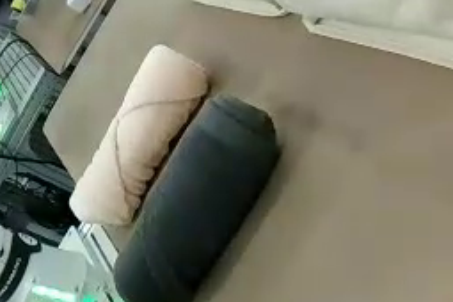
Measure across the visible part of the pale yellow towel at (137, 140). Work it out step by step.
True span ≈ 21.1 cm
Endpoints: (92, 221), (186, 57)
Span in the image = √((186 - 92)² + (221 - 57)²) = 189 px
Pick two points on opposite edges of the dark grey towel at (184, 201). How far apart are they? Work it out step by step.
True span ≈ 8.3 cm
Endpoints: (154, 183), (235, 231)
Span in the image = √((235 - 154)² + (231 - 183)²) = 94 px
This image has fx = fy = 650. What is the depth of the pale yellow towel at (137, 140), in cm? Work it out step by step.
Depth = focal length · true span / span in the image = 650 · 21.1 / 189 = 72.6 cm
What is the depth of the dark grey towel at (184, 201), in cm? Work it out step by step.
Depth = focal length · true span / span in the image = 650 · 8.3 / 94 = 57.4 cm
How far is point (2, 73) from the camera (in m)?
2.451
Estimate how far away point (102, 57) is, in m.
1.087
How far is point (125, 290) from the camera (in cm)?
58.1
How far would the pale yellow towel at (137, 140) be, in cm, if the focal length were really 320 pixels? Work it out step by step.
Depth = focal length · true span / span in the image = 320 · 21.1 / 189 = 35.7 cm
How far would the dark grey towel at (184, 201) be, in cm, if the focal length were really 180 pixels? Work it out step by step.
Depth = focal length · true span / span in the image = 180 · 8.3 / 94 = 15.9 cm
